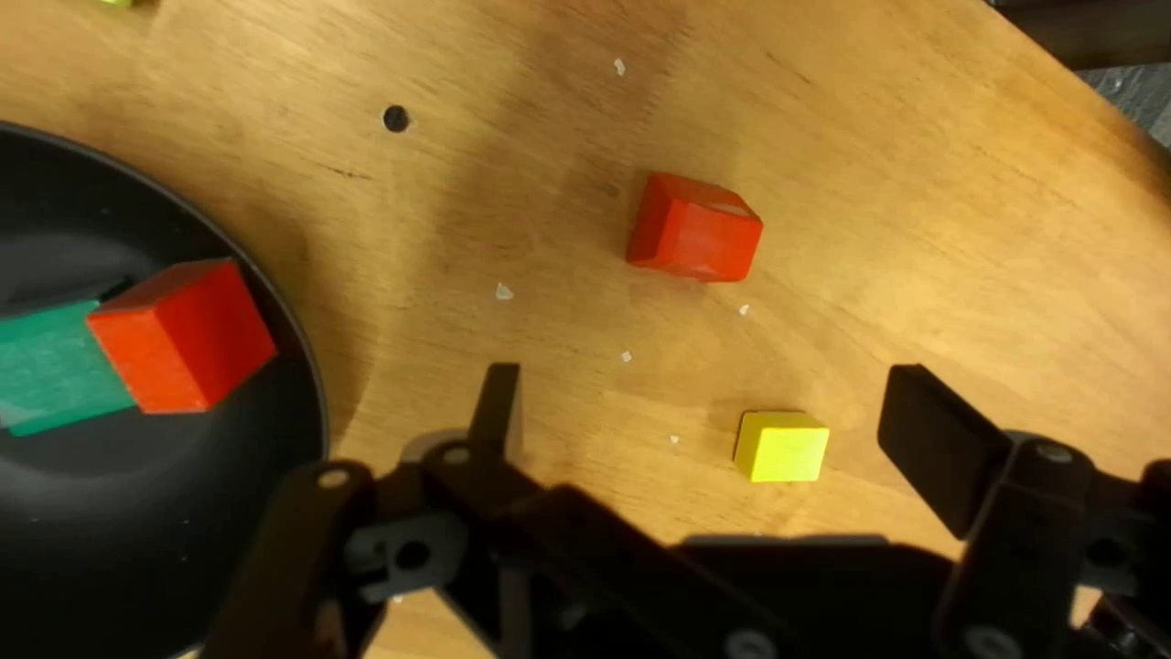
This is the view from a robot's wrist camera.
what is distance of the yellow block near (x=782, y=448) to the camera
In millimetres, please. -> 311 millimeters
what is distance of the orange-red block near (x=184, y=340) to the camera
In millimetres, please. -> 205 millimeters
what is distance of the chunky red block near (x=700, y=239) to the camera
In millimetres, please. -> 254 millimeters
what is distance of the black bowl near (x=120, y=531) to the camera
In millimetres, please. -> 245 millimeters
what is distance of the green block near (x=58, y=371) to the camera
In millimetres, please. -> 210 millimeters
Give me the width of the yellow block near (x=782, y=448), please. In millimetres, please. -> 43 millimeters
